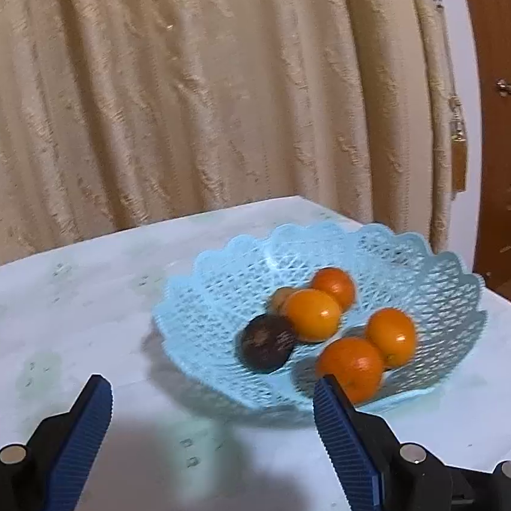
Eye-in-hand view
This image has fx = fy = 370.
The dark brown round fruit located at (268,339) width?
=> 0.038 meters
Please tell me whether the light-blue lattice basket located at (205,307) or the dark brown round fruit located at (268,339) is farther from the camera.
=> the light-blue lattice basket
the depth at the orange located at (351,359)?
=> 0.194 meters
